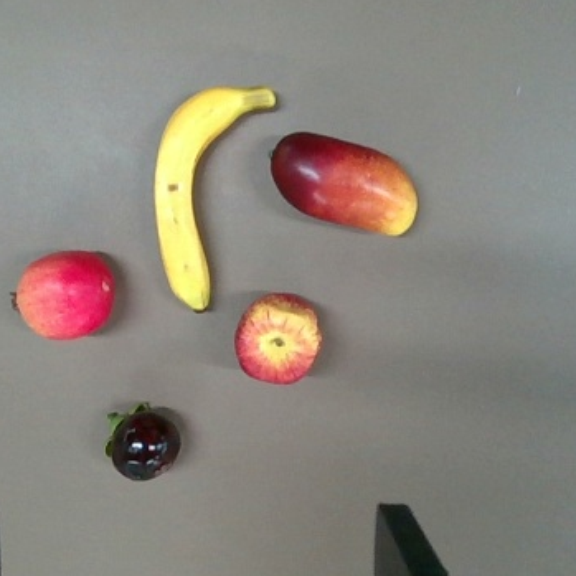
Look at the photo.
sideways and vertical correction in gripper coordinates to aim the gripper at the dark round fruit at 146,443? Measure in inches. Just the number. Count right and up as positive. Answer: (-2.3, -3.8)
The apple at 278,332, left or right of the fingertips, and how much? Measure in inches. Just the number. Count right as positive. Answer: +2.0
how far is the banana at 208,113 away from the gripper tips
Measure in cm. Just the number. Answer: 40.4
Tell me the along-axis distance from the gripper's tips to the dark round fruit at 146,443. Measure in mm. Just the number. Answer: 371
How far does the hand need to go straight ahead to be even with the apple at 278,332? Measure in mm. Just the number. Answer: 336
